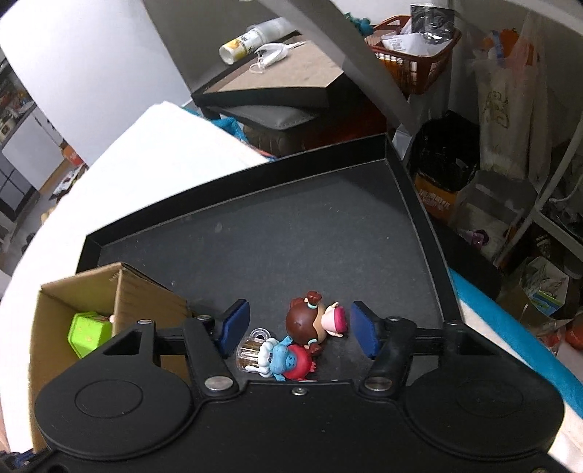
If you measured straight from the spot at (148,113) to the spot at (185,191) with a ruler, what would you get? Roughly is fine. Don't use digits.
Forty-two centimetres
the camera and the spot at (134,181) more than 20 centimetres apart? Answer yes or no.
Yes
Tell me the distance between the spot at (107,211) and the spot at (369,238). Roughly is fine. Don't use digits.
Forty centimetres
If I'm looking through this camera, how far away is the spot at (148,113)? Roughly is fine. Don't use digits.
Fifty-one centimetres
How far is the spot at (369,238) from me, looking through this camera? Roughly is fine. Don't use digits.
Twenty-two centimetres
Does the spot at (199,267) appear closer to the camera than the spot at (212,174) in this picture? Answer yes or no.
Yes
